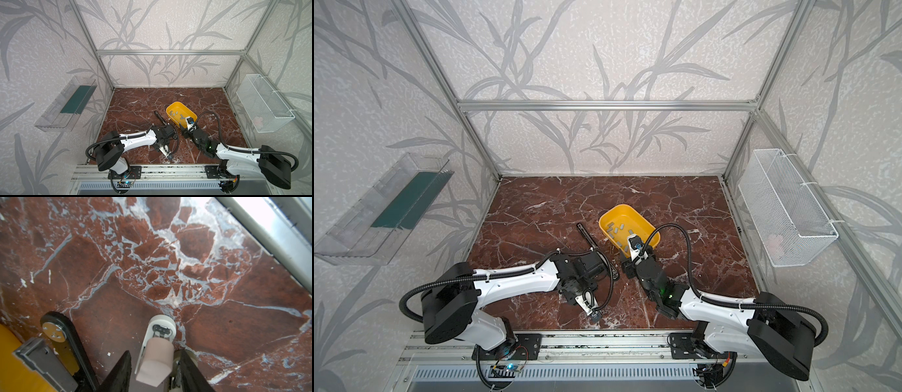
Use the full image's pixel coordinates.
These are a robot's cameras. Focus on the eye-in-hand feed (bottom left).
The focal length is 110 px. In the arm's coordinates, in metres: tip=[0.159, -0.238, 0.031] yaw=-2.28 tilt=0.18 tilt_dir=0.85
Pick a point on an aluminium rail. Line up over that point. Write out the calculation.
Aluminium rail: pixel (278, 235)
Going straight down, the gripper lands at: (154, 357)
Error right in the picture ≈ 0.074 m
Error up in the picture ≈ 0.087 m
Picture right, in the arm's axes = (cos(yaw), sin(yaw)) = (cos(-2.28), sin(-2.28)) = (-0.651, -0.759)
Picture up, in the arm's axes = (-sin(yaw), cos(yaw)) = (0.759, -0.651)
Move = error right * picture right + error up * picture up = 0.074 * (-0.651, -0.759) + 0.087 * (0.759, -0.651) = (0.018, -0.113) m
Goal = tip + move = (0.159, -0.238) + (0.018, -0.113) = (0.177, -0.351) m
Length of the move = sqrt(0.018^2 + (-0.113)^2) = 0.114 m
Lined up before the move (within 0.02 m)? 0.114 >= 0.02, so no
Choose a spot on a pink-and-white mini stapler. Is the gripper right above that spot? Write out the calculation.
Pink-and-white mini stapler: pixel (157, 354)
Going straight down, the gripper lands at: (154, 357)
Error right in the picture ≈ 0.004 m
Error up in the picture ≈ 0.020 m
Picture right, in the arm's axes = (cos(yaw), sin(yaw)) = (cos(-2.28), sin(-2.28)) = (-0.651, -0.759)
Picture up, in the arm's axes = (-sin(yaw), cos(yaw)) = (0.759, -0.651)
Move = error right * picture right + error up * picture up = 0.004 * (-0.651, -0.759) + 0.020 * (0.759, -0.651) = (0.013, -0.016) m
Goal = tip + move = (0.159, -0.238) + (0.013, -0.016) = (0.172, -0.254) m
Length of the move = sqrt(0.013^2 + (-0.016)^2) = 0.021 m
Lined up (within 0.02 m)? 0.021 >= 0.02, so no
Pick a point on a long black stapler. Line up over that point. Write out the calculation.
Long black stapler: pixel (71, 340)
Going straight down, the gripper lands at: (154, 357)
Error right in the picture ≈ -0.105 m
Error up in the picture ≈ -0.019 m (as if seen from straight overhead; perspective puts the point's pixel above the landing spot)
Picture right, in the arm's axes = (cos(yaw), sin(yaw)) = (cos(-2.28), sin(-2.28)) = (-0.651, -0.759)
Picture up, in the arm's axes = (-sin(yaw), cos(yaw)) = (0.759, -0.651)
Move = error right * picture right + error up * picture up = -0.105 * (-0.651, -0.759) + (-0.019) * (0.759, -0.651) = (0.054, 0.092) m
Goal = tip + move = (0.159, -0.238) + (0.054, 0.092) = (0.213, -0.146) m
Length of the move = sqrt(0.054^2 + 0.092^2) = 0.107 m
Lined up before the move (within 0.02 m)? 0.107 >= 0.02, so no
